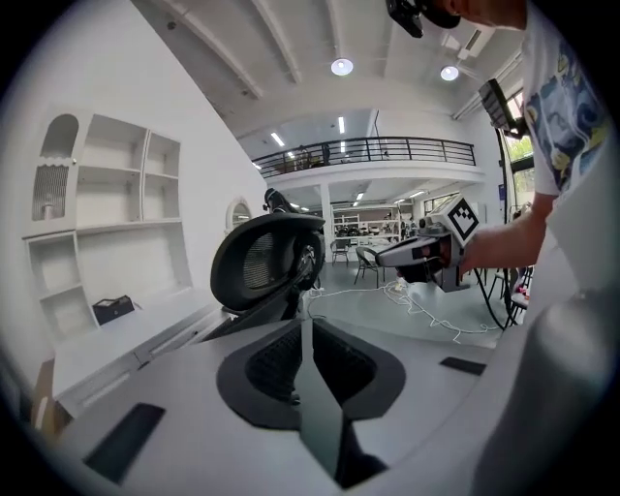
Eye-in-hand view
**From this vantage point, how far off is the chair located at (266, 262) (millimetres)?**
267 mm

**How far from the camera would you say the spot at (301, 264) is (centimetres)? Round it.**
32 cm

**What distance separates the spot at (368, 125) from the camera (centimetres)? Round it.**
484 cm

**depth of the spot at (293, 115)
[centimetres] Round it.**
424 cm

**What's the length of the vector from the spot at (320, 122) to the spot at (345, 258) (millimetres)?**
5280 mm

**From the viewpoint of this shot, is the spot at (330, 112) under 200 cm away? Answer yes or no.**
no

